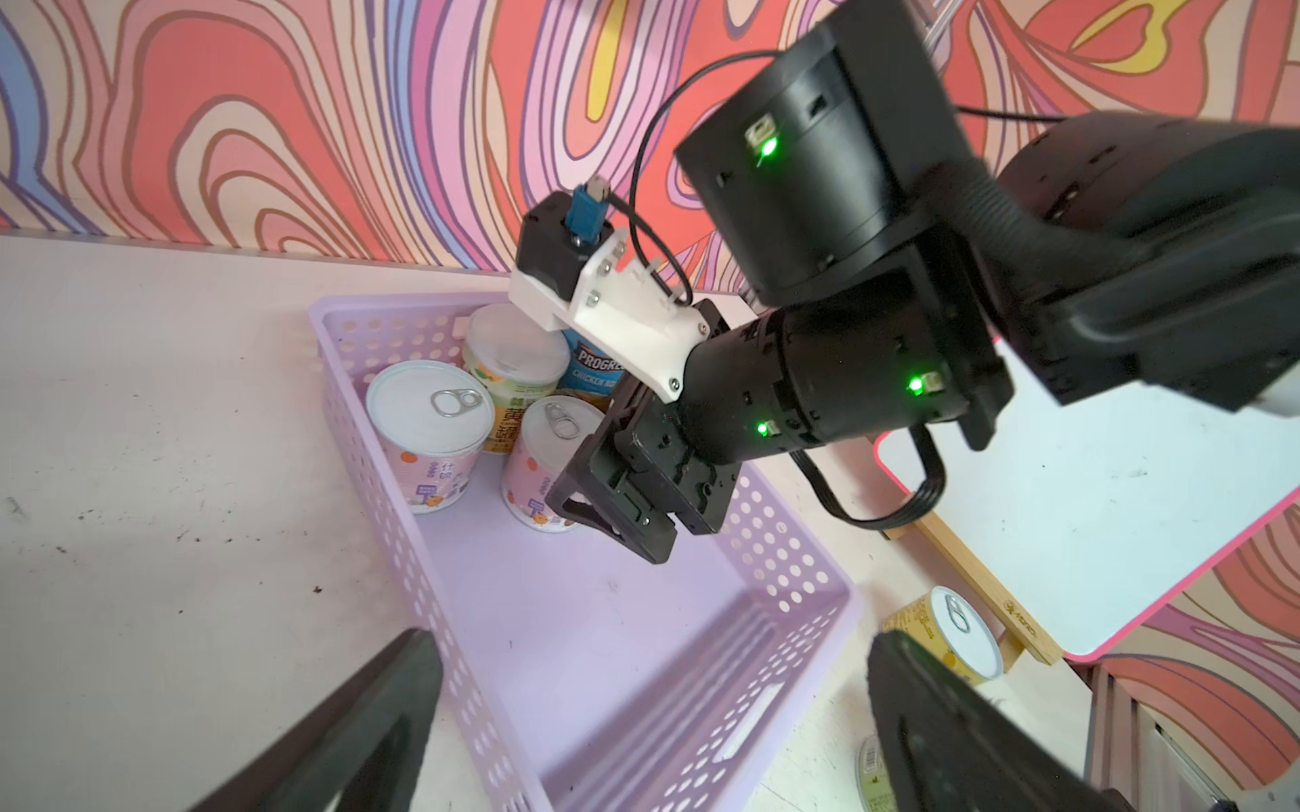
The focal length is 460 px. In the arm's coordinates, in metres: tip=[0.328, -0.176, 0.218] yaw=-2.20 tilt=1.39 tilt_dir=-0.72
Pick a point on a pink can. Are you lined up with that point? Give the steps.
Pink can: pixel (562, 418)
Where the gripper would land if lowered vertically: below the picture
Offset right in the picture ≈ -0.005 m
Offset up in the picture ≈ 0.211 m
Picture right, in the arm's axes = (cos(yaw), sin(yaw)) = (cos(-2.20), sin(-2.20)) = (-0.589, -0.808)
Picture up, in the arm's axes = (-sin(yaw), cos(yaw)) = (0.808, -0.589)
Move = offset right · picture right + offset up · picture up = -0.005 · (-0.589, -0.808) + 0.211 · (0.808, -0.589) = (0.173, -0.120) m
Target = tip + move = (0.328, -0.176) + (0.173, -0.120) = (0.501, -0.296) m
Distance to move = √(0.173² + (-0.120)²) = 0.211 m
Lined up (within 0.02 m)? 0.211 ≥ 0.02, so no
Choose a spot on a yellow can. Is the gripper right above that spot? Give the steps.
Yellow can: pixel (941, 621)
Where the gripper would land if lowered vertically: below the picture
Offset right in the picture ≈ 0.350 m
Offset up in the picture ≈ 0.152 m
Picture right, in the arm's axes = (cos(yaw), sin(yaw)) = (cos(-2.20), sin(-2.20)) = (-0.589, -0.808)
Picture up, in the arm's axes = (-sin(yaw), cos(yaw)) = (0.808, -0.589)
Move = offset right · picture right + offset up · picture up = 0.350 · (-0.589, -0.808) + 0.152 · (0.808, -0.589) = (-0.083, -0.372) m
Target = tip + move = (0.328, -0.176) + (-0.083, -0.372) = (0.245, -0.548) m
Distance to move = √((-0.083)² + (-0.372)²) = 0.381 m
Lined up (within 0.02 m)? 0.381 ≥ 0.02, so no
